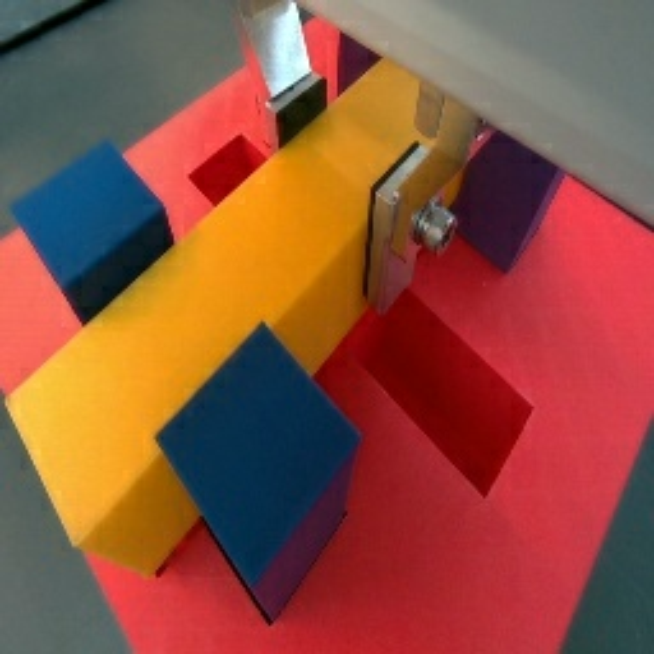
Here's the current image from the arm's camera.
[request] The spot at (277,310) — depth in inches?
[reply] 4.0 inches
[request] The spot at (504,146) or the spot at (195,364): which one is nearer the camera?
[reply] the spot at (195,364)
[request] In this photo, does the spot at (88,167) lie less than 8.8 inches from the point the shot was taken from?
[reply] yes
